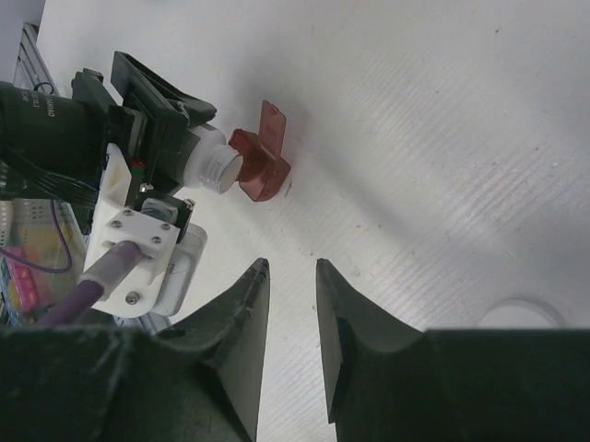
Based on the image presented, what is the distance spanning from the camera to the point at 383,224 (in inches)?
9.77

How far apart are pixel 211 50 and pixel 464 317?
12.64 inches

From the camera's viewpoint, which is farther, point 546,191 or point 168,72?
point 168,72

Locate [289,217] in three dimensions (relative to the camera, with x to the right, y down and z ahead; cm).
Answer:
(-0.6, -0.5, 29.9)

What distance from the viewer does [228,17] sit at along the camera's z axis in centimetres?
33.3

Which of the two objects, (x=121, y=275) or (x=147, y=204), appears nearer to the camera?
(x=121, y=275)

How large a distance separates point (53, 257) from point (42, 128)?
72.6 centimetres

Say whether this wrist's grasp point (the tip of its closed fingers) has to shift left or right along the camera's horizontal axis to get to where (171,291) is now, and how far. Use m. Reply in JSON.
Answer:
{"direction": "left", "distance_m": 0.055}

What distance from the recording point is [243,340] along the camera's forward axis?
0.076 metres

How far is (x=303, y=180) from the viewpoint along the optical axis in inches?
11.36

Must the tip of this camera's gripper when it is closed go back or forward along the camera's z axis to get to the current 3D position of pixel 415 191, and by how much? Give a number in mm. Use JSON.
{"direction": "forward", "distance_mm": 83}

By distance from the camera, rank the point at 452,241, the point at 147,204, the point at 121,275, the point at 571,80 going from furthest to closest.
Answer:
the point at 452,241
the point at 571,80
the point at 147,204
the point at 121,275

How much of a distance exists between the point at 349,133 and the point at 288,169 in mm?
60

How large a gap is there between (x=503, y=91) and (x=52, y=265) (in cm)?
85.8

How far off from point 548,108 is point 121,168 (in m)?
0.218

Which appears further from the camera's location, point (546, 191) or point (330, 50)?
point (330, 50)

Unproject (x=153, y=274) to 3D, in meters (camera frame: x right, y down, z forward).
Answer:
(-0.053, 0.019, 0.131)

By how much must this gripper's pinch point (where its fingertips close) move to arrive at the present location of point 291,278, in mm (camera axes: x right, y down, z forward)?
(-2, 29, 152)

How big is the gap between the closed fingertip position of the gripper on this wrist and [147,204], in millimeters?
64

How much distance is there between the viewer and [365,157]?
0.832 feet

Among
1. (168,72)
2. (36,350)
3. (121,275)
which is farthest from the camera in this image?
(168,72)

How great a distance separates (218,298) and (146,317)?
41.0 cm

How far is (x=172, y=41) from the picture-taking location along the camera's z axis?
38.8 cm

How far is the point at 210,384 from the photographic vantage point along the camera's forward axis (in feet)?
0.173

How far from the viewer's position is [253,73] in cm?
31.5

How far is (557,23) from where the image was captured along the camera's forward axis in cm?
18.2

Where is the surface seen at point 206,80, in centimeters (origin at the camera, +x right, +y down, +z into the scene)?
(-8.9, -14.3, 35.6)
